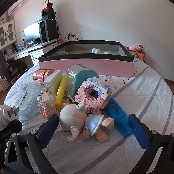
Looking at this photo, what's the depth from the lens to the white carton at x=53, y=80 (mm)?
about 157 mm
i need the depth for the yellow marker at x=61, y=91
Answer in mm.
about 153 mm
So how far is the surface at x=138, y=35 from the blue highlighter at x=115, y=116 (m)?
about 1.49 m
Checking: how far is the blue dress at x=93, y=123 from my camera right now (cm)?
about 10 cm
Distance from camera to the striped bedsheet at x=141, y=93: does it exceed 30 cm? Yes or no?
no
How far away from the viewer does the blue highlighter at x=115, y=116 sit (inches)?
about 4 in
